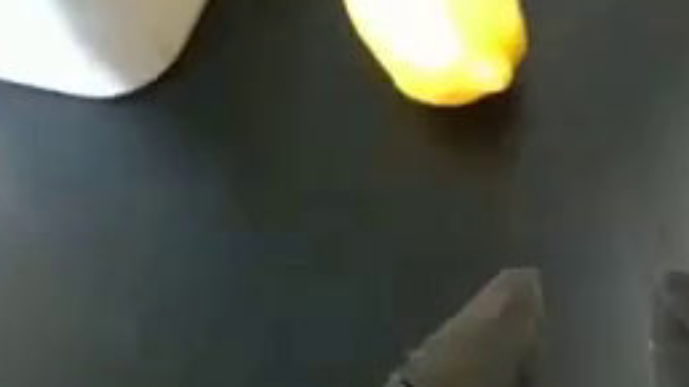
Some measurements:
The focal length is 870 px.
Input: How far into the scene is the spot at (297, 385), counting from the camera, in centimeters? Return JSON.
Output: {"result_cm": 26.1}
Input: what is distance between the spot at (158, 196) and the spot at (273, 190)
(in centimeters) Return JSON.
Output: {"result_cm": 3.8}
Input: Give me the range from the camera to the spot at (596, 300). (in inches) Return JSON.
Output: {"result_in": 9.7}
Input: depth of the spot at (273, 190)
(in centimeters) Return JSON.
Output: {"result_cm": 29.1}
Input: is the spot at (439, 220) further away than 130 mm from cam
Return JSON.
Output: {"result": true}
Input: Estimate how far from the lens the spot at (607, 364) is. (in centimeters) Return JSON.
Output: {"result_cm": 23.9}
